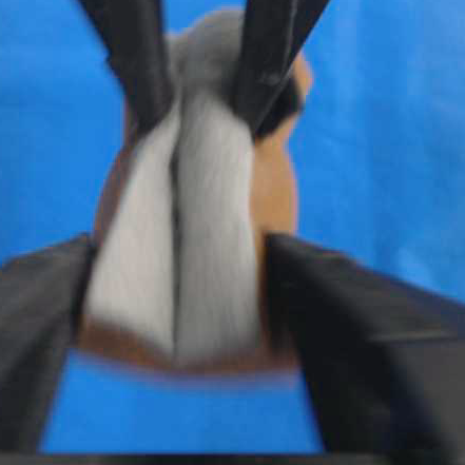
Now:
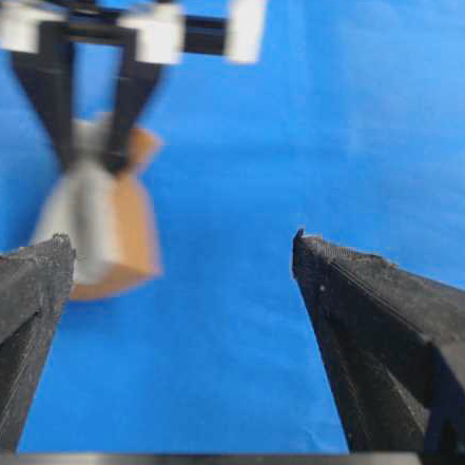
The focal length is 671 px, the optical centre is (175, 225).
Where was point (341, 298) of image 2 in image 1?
on the gripper
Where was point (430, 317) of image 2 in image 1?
on the gripper
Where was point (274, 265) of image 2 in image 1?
hidden
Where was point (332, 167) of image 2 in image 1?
[383, 129]
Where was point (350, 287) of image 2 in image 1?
on the gripper
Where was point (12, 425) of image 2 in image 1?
on the gripper
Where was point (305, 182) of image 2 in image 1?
[347, 152]
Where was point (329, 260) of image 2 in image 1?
on the gripper
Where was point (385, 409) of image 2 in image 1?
on the gripper
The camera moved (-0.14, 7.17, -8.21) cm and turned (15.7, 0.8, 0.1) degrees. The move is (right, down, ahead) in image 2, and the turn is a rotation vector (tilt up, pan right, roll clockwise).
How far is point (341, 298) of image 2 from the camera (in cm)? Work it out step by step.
Match in image 1: it moves with the camera, so can't triangulate
Estimated depth: about 13.0 cm
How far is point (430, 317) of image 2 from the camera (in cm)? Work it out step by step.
Match in image 1: it moves with the camera, so can't triangulate
Estimated depth: about 10.3 cm
